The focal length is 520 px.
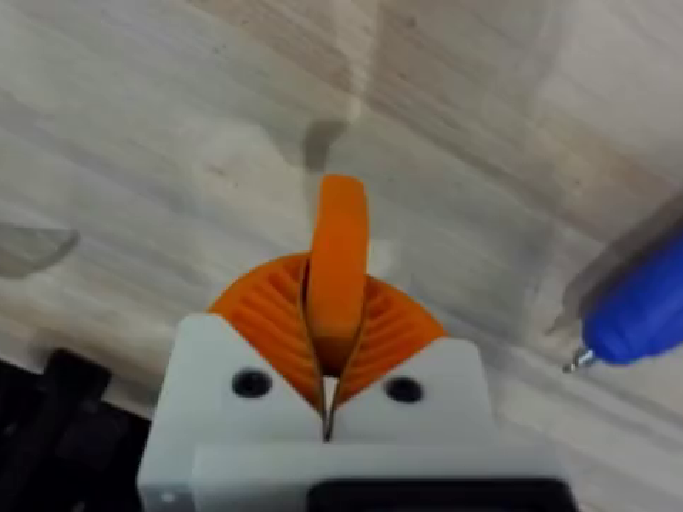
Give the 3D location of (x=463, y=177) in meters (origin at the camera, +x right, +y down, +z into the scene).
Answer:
(0.066, -0.043, 0.287)

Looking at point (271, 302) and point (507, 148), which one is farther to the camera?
point (507, 148)

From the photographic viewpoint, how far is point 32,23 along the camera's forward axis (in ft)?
0.823

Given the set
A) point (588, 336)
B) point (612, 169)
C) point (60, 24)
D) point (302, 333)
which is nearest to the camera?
point (302, 333)

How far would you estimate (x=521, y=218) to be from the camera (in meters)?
0.299

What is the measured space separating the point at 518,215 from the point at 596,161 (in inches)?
1.86

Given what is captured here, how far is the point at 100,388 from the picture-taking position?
378 mm

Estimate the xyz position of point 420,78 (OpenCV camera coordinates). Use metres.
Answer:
(0.039, -0.088, 0.260)

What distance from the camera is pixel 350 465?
0.115 metres

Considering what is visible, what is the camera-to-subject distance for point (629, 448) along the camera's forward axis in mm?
389

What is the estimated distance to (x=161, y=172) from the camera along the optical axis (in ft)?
0.958

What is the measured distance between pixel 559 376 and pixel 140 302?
285 mm

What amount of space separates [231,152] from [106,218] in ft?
0.304

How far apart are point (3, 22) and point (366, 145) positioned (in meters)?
0.195

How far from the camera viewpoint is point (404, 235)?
30.7 centimetres

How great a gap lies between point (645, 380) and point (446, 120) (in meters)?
0.228

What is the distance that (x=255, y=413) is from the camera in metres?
0.135

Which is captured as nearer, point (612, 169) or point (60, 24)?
point (60, 24)

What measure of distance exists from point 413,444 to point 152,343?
27.8 cm

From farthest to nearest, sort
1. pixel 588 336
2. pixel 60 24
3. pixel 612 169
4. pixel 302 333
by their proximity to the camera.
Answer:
pixel 588 336 > pixel 612 169 > pixel 60 24 > pixel 302 333

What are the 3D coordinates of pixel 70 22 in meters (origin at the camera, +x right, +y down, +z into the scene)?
(-0.135, -0.117, 0.250)

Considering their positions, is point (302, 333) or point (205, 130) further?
point (205, 130)

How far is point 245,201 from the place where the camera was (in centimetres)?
30.0
